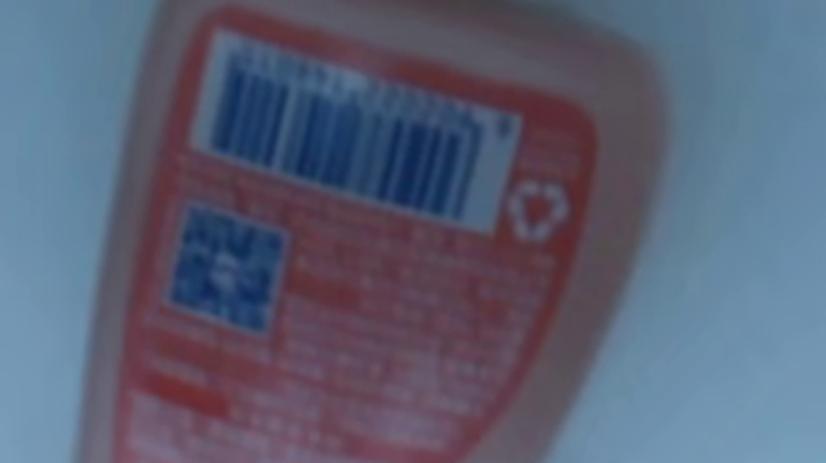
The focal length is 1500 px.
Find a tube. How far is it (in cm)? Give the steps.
Pixel: (361, 314)
Edge pixels: (95, 313), (568, 407)
Apparent size = sqrt((568 - 95)^2 + (407 - 313)^2) = 482 px
Real size ≈ 5.3 cm
Distance = focal length * real size / apparent size = 1500 * 5.3 / 482 = 16.5 cm
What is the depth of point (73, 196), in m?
0.185
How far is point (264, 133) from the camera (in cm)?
15.7
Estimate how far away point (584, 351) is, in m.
0.160
